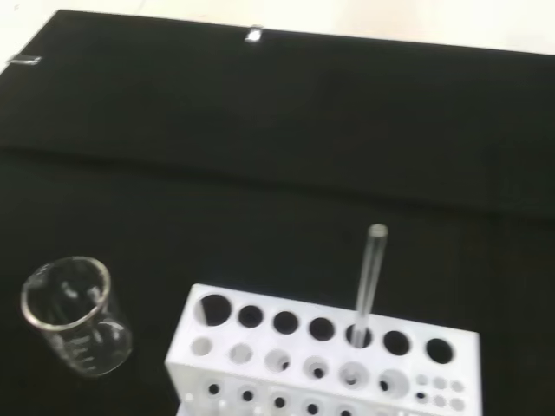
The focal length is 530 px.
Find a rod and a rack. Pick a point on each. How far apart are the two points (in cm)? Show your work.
Rod: at (368, 278), depth ≈ 30.9 cm
Rack: at (329, 363), depth ≈ 39.2 cm
Gap across the image ≈ 7.5 cm
Depth gap = 39.2 - 30.9 = 8.3 cm
Distance = sqrt(gap across the image^2 + depth gap^2) = sqrt(7.5^2 + 8.3^2) = 11.2 cm
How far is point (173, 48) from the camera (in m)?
0.830
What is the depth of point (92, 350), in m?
0.447
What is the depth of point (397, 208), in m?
0.608
